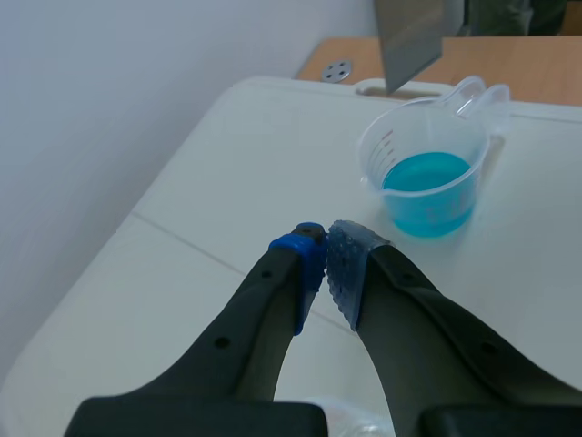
Prompt: Camera distance of the spot at (x=114, y=186)? No need to be exact.
Response: 61 cm

Prompt: Camera distance of the spot at (x=134, y=289)? No need to be exact.
Response: 43 cm

Prompt: Camera distance of the spot at (x=475, y=151)? No need to be exact.
Response: 29 cm

Prompt: Camera distance of the spot at (x=227, y=44)? No need to be exact.
Response: 72 cm

Prompt: Camera distance of the spot at (x=528, y=38)? No need to be exact.
Response: 67 cm

Prompt: Camera distance of the spot at (x=378, y=289)? No need to be exact.
Response: 10 cm

Prompt: Compute the depth of the spot at (x=175, y=294) in camera coordinates. No need to be exact.
Response: 40 cm

Prompt: How far is the spot at (x=378, y=289) located from the spot at (x=175, y=294)? No need to be exact.
Response: 34 cm

